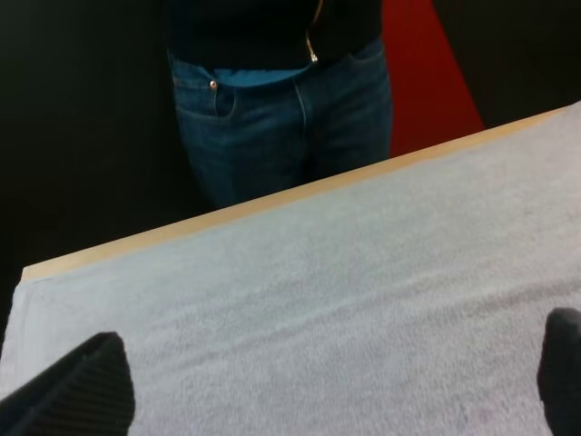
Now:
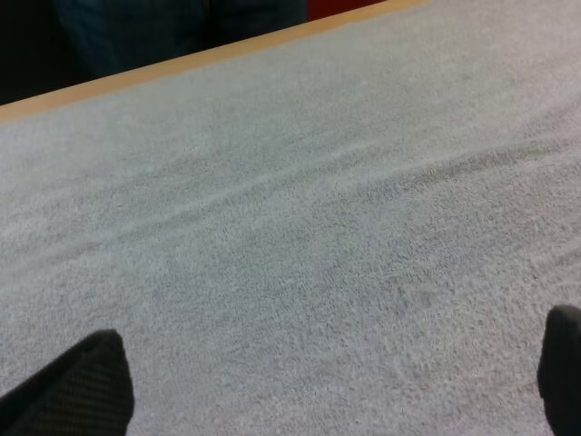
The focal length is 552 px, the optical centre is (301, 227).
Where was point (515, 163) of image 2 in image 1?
[568, 294]
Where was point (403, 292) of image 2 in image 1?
[464, 408]
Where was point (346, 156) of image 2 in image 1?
[418, 283]
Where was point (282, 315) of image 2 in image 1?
[361, 422]
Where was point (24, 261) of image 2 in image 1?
[161, 365]
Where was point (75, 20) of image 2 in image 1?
[202, 162]
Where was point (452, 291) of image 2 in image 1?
[507, 409]
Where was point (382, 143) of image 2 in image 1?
[450, 272]
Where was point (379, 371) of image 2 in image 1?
out of view
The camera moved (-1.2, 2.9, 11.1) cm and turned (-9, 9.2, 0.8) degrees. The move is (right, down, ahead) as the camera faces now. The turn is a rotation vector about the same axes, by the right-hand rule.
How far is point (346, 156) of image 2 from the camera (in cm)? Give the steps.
In image 1: (418, 283)
Lens distortion: small
With the camera's turn undone = (418, 283) rotated by (9, -9.2, -0.8) degrees = (327, 195)
Disparity in y = 195 − 156 = 39 px
Pixels from centre = 195 − 227 = -32 px
Depth = (focal length × move down − pixels from centre × move ahead) ÷ disparity = (552 × 2.9 − (-32) × 11.1) ÷ 39 = (1600.8 − (-355.2)) ÷ 39 = 1956 ÷ 39 = 50.2 cm
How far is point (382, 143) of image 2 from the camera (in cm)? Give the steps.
In image 1: (450, 272)
Lens distortion: small
With the camera's turn undone = (450, 272) rotated by (9, -9.2, -0.8) degrees = (358, 183)
Disparity in y = 183 − 143 = 40 px
Pixels from centre = 183 − 227 = -44 px
Depth = (focal length × move down − pixels from centre × move ahead) ÷ disparity = (552 × 2.9 − (-44) × 11.1) ÷ 40 = (1600.8 − (-488.4)) ÷ 40 = 2089.2 ÷ 40 = 52.2 cm
